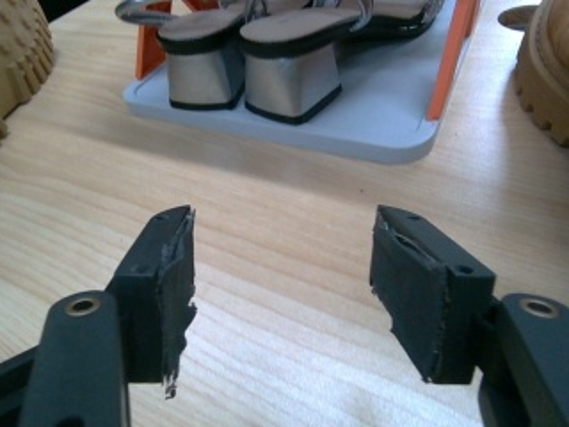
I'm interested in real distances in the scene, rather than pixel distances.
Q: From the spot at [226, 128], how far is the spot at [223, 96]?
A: roughly 0.022 m
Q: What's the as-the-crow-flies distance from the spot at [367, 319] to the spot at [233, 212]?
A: roughly 0.093 m
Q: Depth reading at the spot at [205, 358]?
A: roughly 0.163 m
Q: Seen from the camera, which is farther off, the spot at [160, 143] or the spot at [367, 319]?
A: the spot at [160, 143]
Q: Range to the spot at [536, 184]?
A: roughly 0.208 m
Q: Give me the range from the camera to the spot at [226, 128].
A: roughly 0.269 m
